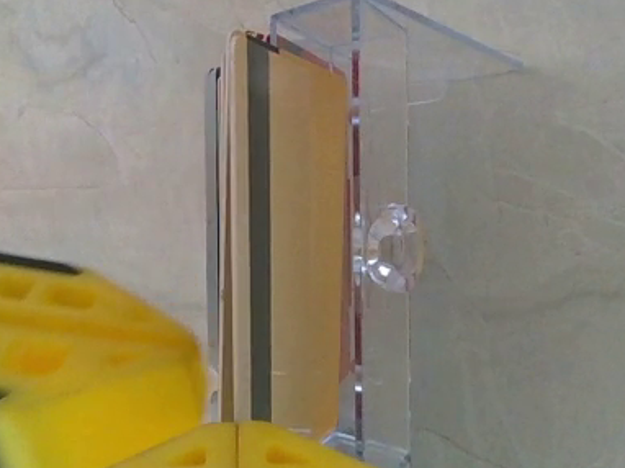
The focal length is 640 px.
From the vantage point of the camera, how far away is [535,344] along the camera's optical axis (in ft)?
0.68

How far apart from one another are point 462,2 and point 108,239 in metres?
0.21

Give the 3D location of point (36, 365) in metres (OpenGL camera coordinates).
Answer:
(-0.046, -0.022, -0.104)

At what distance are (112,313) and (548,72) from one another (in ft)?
0.49

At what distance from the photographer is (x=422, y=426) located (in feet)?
0.75

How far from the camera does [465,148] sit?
21.6 centimetres

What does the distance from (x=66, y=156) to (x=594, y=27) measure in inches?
10.46

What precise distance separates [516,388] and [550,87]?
93 millimetres

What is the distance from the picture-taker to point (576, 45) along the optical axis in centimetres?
19.6

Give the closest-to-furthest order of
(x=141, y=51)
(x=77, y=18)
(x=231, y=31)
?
(x=231, y=31) < (x=141, y=51) < (x=77, y=18)

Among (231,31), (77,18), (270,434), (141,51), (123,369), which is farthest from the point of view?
(77,18)

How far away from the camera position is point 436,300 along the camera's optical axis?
0.736 ft

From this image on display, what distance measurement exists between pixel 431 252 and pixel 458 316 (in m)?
0.02

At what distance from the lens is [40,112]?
0.36m

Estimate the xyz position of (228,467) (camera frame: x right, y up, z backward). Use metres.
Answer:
(-0.010, -0.028, -0.076)

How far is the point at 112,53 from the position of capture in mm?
317

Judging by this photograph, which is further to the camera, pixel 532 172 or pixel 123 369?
pixel 532 172

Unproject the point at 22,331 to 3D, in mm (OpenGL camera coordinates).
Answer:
(-52, -18, -110)

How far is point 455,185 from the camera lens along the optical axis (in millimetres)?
218

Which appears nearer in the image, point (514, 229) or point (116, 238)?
point (514, 229)

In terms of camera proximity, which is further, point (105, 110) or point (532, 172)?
point (105, 110)

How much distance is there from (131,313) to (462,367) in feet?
0.43

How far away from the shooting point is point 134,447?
0.11 meters
